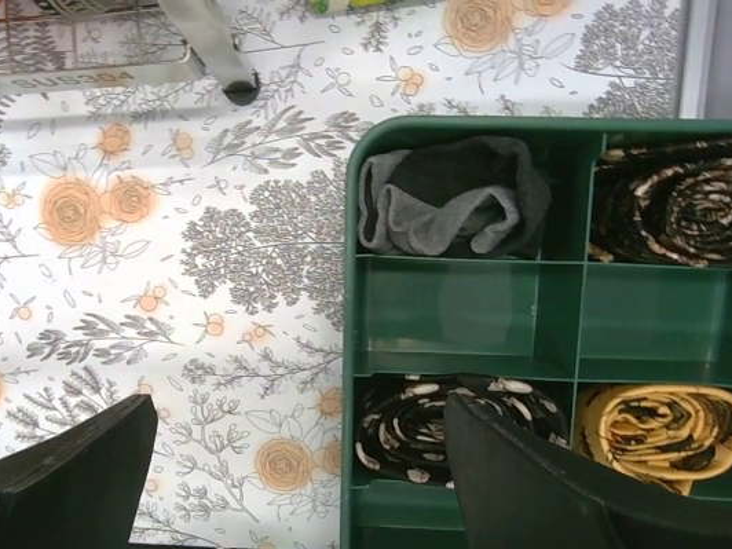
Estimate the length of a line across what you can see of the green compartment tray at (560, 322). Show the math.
True size ≈ 13.0 cm
Opposite edges: (543, 388), (546, 118)
Apparent size = √((546 - 543)² + (388 - 118)²) = 270 px
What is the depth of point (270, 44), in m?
0.326
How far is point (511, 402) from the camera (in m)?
0.272
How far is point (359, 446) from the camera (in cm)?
28.6
